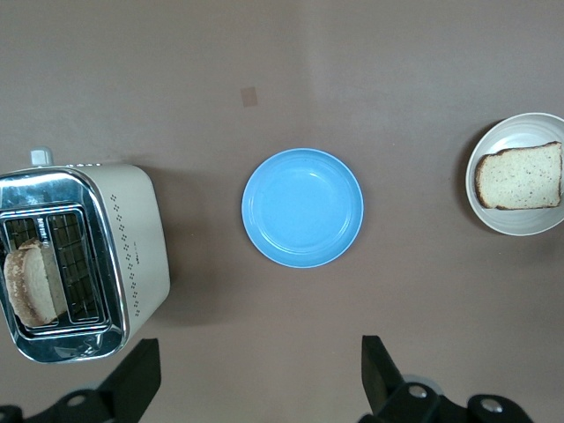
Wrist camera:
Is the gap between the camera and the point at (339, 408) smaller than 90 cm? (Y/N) Y
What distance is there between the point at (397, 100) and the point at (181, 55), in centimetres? 35.7
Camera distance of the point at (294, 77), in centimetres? 54.8
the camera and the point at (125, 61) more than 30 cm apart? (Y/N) Y
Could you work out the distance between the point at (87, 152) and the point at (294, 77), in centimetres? 36.8
